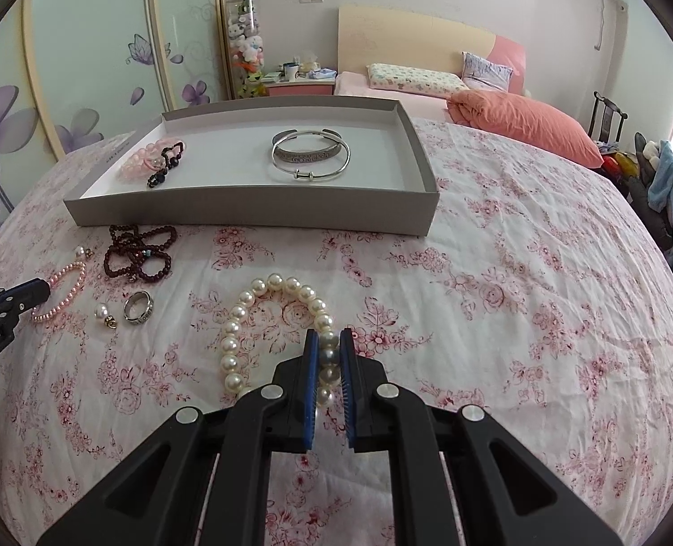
Prompt: How far away does the surface at (x=371, y=364) sit from the point where this was shot? (in centimetres)
Response: Roughly 9.5 cm.

Prompt: Check: the surface at (x=551, y=288) nearer than 30 cm to camera? Return a boolean.
Response: True

Prompt: Tell me how far it is between the surface at (x=476, y=66) and the surface at (x=551, y=288). (in centimetres)
Response: Roughly 209.3 cm.

Prompt: From the camera's point of view, which is nearer: the surface at (x=370, y=181) or the surface at (x=185, y=104)?
Response: The surface at (x=370, y=181).

Prompt: Which of these is closer to the viewer: the surface at (x=476, y=66) or the surface at (x=159, y=160)?
Response: The surface at (x=159, y=160).

